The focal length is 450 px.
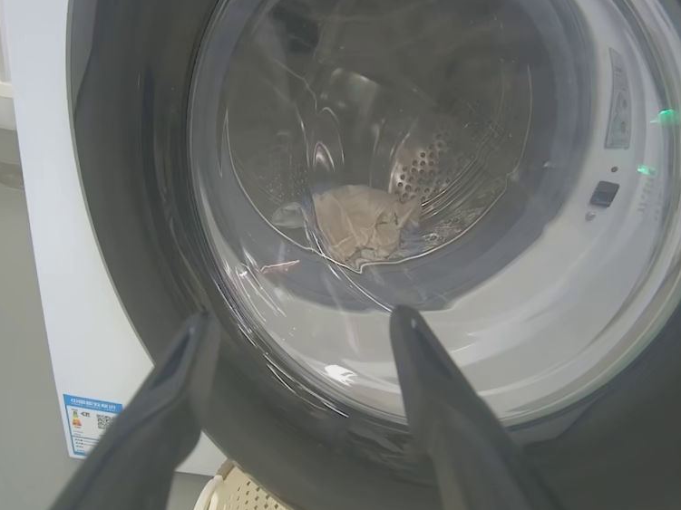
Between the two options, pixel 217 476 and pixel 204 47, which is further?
pixel 217 476

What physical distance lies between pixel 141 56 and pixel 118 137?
0.06 meters

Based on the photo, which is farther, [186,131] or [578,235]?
[578,235]

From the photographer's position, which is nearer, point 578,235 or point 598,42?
point 598,42

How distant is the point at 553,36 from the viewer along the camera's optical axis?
1.048ft

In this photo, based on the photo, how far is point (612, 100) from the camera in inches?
13.41

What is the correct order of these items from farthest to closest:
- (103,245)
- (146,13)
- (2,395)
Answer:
1. (2,395)
2. (103,245)
3. (146,13)

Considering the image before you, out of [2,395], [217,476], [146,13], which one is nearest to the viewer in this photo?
[146,13]

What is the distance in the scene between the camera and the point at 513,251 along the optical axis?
16.05 inches

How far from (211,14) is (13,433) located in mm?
574

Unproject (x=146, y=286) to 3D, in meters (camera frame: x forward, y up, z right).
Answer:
(0.349, -0.026, -0.156)

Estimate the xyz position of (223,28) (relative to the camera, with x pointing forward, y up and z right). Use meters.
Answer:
(0.292, 0.155, -0.080)

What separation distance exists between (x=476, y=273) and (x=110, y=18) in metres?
0.35

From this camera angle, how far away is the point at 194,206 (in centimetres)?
34.0

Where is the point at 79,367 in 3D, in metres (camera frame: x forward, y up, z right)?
(0.443, -0.117, -0.270)

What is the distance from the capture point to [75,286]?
392mm

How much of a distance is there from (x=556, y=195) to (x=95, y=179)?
36.9cm

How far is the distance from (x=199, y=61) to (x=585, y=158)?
0.31 metres

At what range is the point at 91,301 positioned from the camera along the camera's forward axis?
0.40 metres

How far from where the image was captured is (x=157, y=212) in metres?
0.33

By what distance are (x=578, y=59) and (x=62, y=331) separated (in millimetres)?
508

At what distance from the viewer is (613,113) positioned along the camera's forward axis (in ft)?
1.14

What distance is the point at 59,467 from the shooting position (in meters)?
0.52
